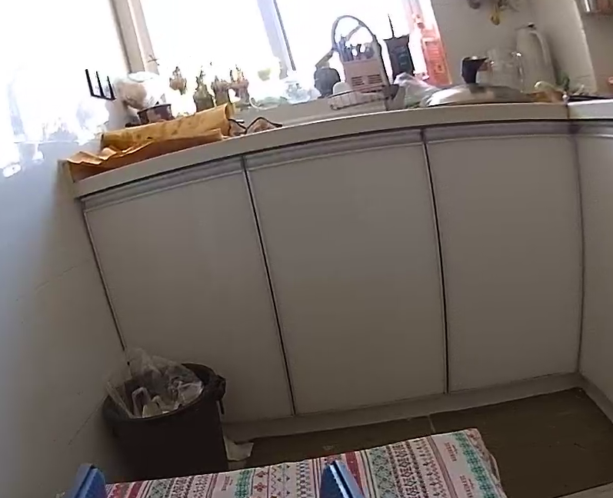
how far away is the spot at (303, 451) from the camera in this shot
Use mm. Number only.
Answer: 1122
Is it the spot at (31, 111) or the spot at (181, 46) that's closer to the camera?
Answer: spot at (31, 111)
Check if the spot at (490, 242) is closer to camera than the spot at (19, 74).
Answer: No.
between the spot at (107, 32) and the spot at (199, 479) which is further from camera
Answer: spot at (107, 32)
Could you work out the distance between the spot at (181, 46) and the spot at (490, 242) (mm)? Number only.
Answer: 1274
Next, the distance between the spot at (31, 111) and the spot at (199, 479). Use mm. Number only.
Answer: 845
